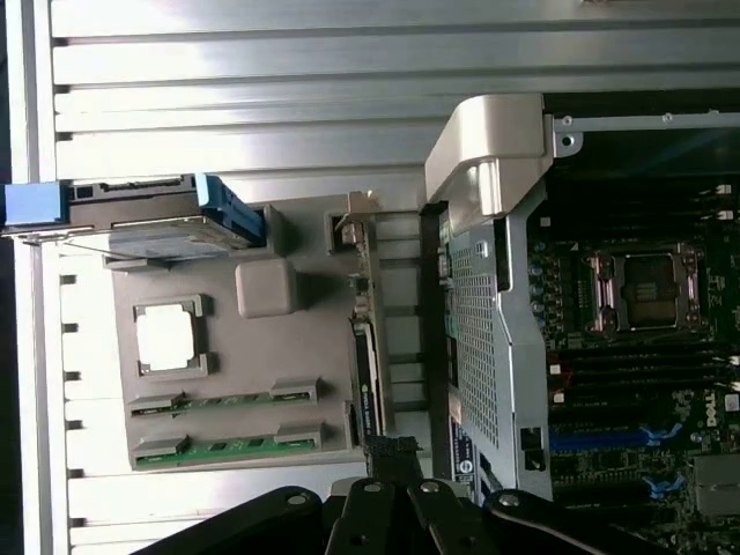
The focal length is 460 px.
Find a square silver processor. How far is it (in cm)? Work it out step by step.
Pixel: (174, 353)
Edge pixels: (167, 300), (175, 379)
Span in the image = √((175 − 167)² + (379 − 300)²) = 79 px
True span ≈ 6.2 cm
Depth = focal length × true span / span in the image = 460 × 6.2 / 79 = 36.1 cm
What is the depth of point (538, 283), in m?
0.365
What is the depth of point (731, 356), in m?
0.357
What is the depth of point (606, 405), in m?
0.365
